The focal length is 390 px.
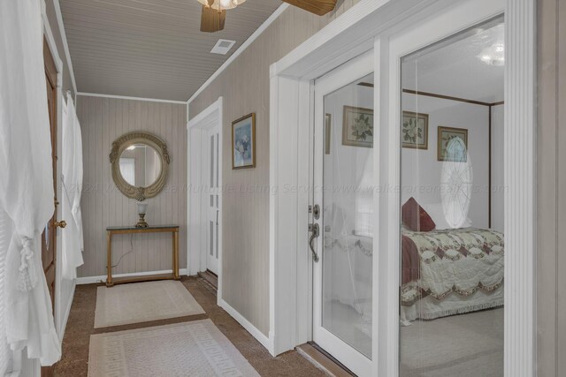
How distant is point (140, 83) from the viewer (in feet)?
15.3

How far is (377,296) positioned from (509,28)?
54.5 inches

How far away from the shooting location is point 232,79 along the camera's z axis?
3836 millimetres

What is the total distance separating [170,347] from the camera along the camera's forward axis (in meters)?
2.99

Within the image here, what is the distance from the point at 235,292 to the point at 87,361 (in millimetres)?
1356

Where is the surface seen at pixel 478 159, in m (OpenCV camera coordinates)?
(0.81, -0.12, 1.61)

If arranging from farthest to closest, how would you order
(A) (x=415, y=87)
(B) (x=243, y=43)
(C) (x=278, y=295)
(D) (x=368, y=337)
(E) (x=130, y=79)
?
(E) (x=130, y=79), (B) (x=243, y=43), (C) (x=278, y=295), (D) (x=368, y=337), (A) (x=415, y=87)

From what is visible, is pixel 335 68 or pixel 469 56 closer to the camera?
pixel 469 56

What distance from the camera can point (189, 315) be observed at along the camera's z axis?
376cm

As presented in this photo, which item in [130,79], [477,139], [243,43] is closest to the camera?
[477,139]

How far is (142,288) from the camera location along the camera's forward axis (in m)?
4.84

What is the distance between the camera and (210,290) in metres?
4.75

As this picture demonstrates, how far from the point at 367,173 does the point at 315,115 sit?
0.77 metres

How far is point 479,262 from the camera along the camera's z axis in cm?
161

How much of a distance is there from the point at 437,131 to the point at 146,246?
15.2ft

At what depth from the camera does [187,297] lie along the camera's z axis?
172 inches

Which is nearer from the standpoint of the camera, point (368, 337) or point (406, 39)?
point (406, 39)

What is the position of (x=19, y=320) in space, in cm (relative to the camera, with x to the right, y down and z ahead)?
(-90, 45, 133)

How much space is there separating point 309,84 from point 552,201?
202 cm

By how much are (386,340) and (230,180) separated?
2285 mm

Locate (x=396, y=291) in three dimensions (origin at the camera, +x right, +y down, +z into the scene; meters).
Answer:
(0.59, 0.54, 2.04)

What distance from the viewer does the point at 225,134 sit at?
3971 millimetres

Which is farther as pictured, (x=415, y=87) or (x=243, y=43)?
(x=243, y=43)
